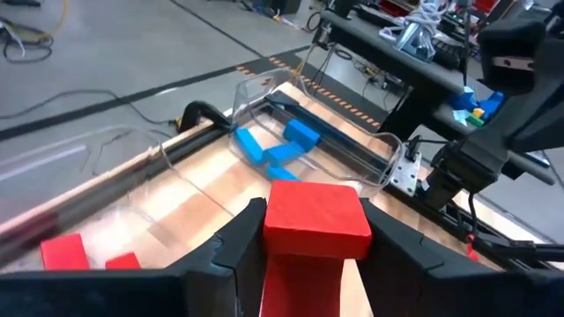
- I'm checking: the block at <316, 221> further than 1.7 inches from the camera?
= yep
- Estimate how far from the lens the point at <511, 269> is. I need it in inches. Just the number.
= 19.6
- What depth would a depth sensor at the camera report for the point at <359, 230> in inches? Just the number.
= 3.2
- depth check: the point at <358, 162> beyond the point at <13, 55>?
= nope
